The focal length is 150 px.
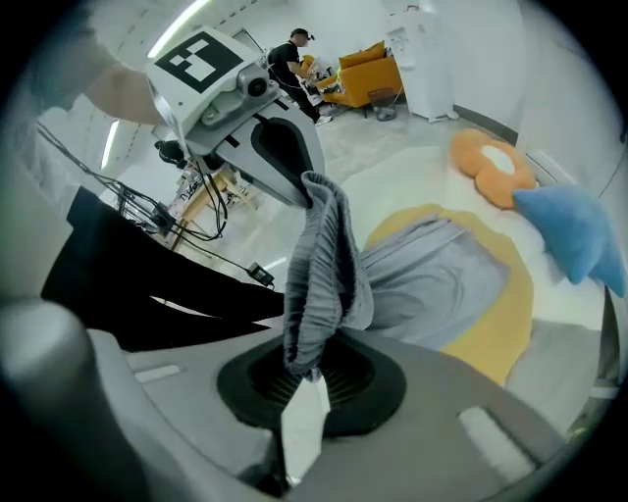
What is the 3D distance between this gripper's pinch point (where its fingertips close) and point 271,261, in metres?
0.741

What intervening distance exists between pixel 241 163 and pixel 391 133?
4.097 ft

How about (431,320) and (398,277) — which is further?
(398,277)

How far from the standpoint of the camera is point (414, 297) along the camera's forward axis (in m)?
0.213

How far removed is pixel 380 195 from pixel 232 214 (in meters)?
1.584

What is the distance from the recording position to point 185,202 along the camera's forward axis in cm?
113.1

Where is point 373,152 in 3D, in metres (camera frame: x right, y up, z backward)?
(0.381, 0.664, -0.836)

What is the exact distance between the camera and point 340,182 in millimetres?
850

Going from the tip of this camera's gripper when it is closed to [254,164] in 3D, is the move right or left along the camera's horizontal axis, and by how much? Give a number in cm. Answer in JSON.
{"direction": "left", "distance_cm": 4.5}

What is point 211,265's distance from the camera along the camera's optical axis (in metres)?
1.198

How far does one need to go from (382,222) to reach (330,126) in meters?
1.734

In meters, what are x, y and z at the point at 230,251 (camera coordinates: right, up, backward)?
(-0.709, 0.007, -1.122)

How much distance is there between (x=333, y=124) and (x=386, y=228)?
180.7 centimetres

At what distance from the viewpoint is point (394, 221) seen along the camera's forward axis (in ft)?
1.041

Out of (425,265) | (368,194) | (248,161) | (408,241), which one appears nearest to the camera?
(248,161)

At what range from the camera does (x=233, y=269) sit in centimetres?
99.4

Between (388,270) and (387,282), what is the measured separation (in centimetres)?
2.5

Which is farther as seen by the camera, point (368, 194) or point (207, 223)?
point (207, 223)

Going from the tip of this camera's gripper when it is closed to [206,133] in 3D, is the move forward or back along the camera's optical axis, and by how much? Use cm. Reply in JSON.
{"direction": "back", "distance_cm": 2.3}

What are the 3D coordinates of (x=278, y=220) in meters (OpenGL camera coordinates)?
(-0.250, 0.214, -0.951)

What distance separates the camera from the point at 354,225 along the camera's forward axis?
1.219ft

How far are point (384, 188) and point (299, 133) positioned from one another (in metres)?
0.327

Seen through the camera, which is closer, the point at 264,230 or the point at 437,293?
the point at 437,293

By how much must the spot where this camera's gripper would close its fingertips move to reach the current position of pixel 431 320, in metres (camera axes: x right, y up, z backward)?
(0.185, -0.052, -0.075)

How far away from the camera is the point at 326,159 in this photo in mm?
1065

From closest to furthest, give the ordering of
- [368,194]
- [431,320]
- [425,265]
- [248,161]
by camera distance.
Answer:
[248,161] → [431,320] → [425,265] → [368,194]

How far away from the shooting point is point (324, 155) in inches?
43.85
